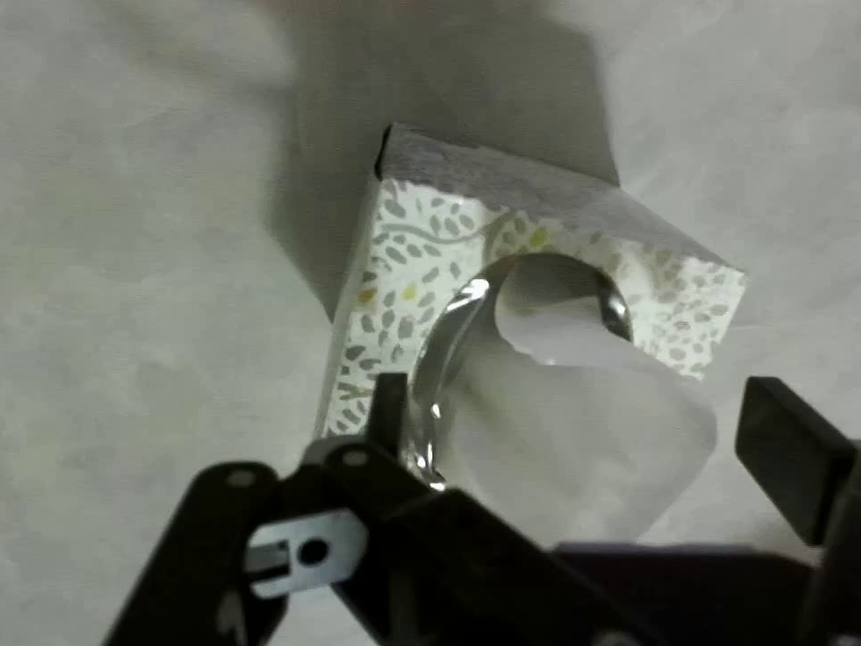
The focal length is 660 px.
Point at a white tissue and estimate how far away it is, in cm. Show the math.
Pixel: (583, 422)
Edges: (469, 353), (676, 496)
Size in the image = √((676 - 469)² + (496 - 353)²) = 252 px
True size ≈ 7.2 cm
Depth = focal length · true size / size in the image = 660 · 7.2 / 252 = 18.9 cm
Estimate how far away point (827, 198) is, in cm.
32.3
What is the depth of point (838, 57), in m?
0.30
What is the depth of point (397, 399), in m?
0.14
